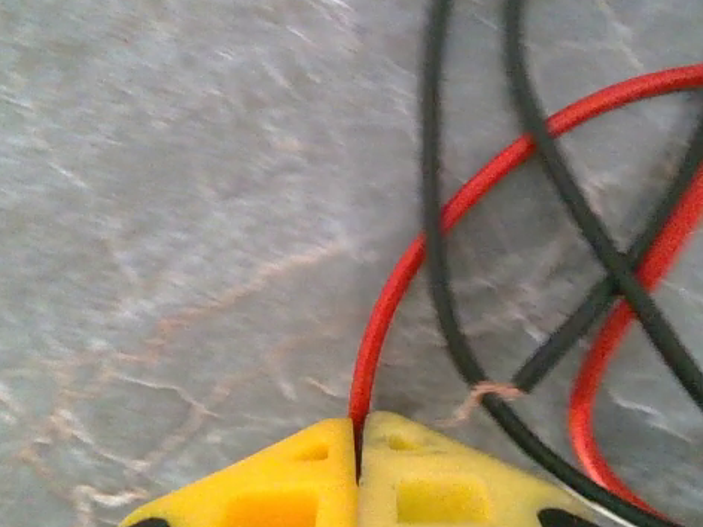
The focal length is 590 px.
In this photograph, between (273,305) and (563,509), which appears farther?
(273,305)

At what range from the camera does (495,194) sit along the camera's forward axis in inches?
3.67

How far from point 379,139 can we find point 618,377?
5.4 cm

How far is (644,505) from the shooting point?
0.092 metres

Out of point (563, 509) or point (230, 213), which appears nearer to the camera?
point (563, 509)

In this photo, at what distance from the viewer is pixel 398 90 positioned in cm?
9.5

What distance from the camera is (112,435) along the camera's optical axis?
0.110 metres

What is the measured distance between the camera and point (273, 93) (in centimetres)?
9.9

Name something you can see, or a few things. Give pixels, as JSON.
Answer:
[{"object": "black cables", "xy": [431, 168]}]

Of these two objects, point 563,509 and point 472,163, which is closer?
point 563,509

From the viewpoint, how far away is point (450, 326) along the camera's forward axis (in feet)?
0.308

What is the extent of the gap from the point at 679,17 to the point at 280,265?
0.074 meters

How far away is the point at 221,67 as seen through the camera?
0.101 m

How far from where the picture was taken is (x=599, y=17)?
0.088 m

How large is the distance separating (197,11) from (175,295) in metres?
0.051

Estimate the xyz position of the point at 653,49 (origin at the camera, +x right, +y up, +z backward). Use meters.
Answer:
(0.046, 0.033, -0.087)

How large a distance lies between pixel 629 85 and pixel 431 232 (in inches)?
1.48

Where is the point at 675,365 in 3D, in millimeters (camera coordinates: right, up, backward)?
(49, -15, -87)
